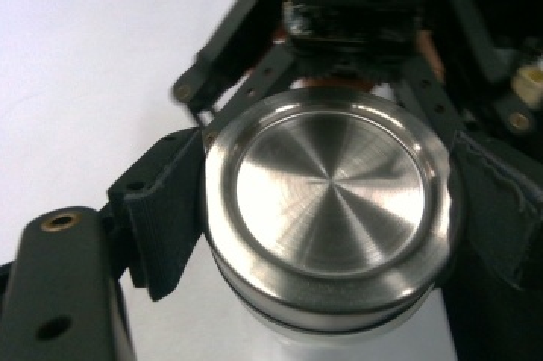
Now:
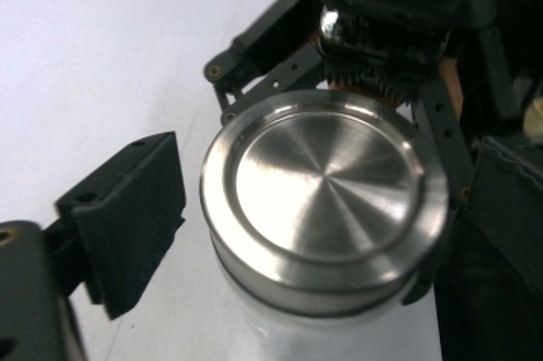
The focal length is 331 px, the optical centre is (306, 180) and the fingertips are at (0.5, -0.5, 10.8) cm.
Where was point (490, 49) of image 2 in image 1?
[466, 16]
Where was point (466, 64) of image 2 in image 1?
[442, 34]
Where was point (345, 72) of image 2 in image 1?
[321, 66]
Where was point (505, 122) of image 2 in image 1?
[495, 85]
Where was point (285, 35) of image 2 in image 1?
[250, 39]
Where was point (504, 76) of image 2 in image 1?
[485, 42]
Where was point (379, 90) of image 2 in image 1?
[358, 77]
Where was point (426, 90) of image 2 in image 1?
[409, 69]
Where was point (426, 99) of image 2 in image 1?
[410, 78]
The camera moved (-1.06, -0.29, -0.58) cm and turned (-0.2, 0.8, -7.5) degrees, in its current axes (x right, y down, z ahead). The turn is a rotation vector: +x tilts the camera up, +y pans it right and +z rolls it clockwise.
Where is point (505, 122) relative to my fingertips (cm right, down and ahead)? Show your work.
In image 1: (495, 85)
Lens distortion: small
Corrected for the turn = (495, 85) rotated by (0.2, -0.8, 7.5) degrees = (500, 110)
Disparity in y = 110 - 122 = -12 px
Pixels from centre = 110 - 180 = -70 px
Depth = (focal length * move down - pixels from centre * move ahead) / disparity = (331 * (-0.29) - (-70) * (-0.58)) / (-12) = (-95.99 - 40.6) / (-12) = -136.59 / (-12) = 11.4 cm
Right of the camera = (x - centre x) * depth / focal length = (505 - 306) * 11.4 / 331 = 6.9 cm
Down from the camera = (y - centre y) * depth / focal length = (122 - 180) * 11.4 / 331 = -2.0 cm
From the fingertips = (right, down, depth) - fingertips = (6.9, -2.0, 11.4) - (0.5, -0.5, 10.8) = (6.4, -1.5, 0.6) cm
Between the fingers? no
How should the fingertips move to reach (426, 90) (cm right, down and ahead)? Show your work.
In image 1: (409, 69)
Lens distortion: small
Corrected for the turn = (409, 69) rotated by (0.2, -0.8, 7.5) degrees = (418, 82)
Disparity in x = 418 - 426 = -8 px, too small to triangulate
Estimated depth: about 12.6 cm
Right of the camera = (x - centre x) * depth / focal length = (426 - 306) * 12.6 / 331 = 4.6 cm
Down from the camera = (y - centre y) * depth / focal length = (90 - 180) * 12.6 / 331 = -3.4 cm
From the fingertips = (right, down, depth) - fingertips = (4.6, -3.4, 12.6) - (0.5, -0.5, 10.8) = (4.1, -2.9, 1.8) cm
Between the fingers? no
